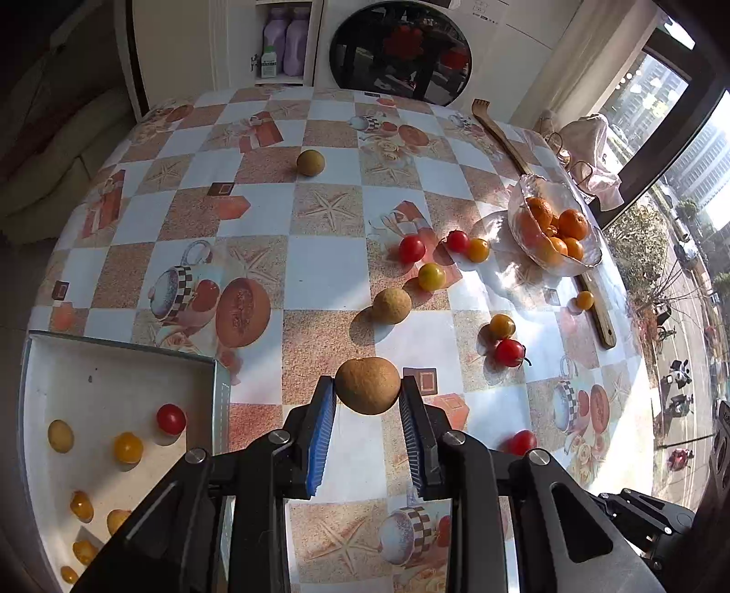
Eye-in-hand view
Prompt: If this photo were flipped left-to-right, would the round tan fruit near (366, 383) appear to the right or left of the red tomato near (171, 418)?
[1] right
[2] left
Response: [2] left

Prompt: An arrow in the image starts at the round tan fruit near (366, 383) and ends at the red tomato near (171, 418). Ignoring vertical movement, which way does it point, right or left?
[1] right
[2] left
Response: [2] left

